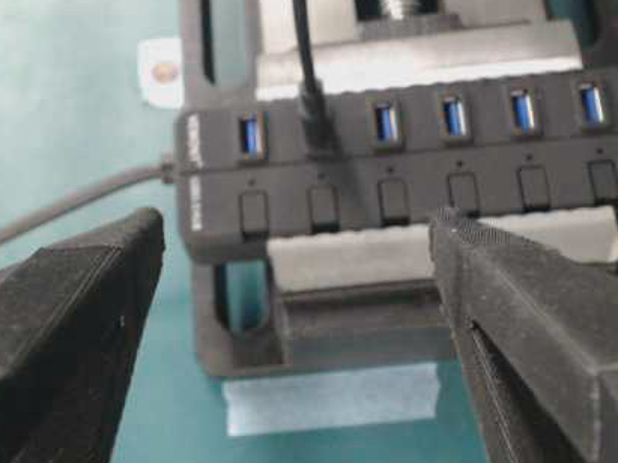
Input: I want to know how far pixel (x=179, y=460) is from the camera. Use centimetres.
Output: approx. 32.0 cm
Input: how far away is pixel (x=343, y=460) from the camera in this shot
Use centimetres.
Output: approx. 31.7 cm
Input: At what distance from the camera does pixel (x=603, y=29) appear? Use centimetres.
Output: approx. 35.6 cm
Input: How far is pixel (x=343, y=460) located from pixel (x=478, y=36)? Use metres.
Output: approx. 0.142 m
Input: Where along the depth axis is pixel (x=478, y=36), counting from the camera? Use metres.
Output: approx. 0.306 m
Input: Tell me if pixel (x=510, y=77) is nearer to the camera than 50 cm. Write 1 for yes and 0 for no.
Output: 1
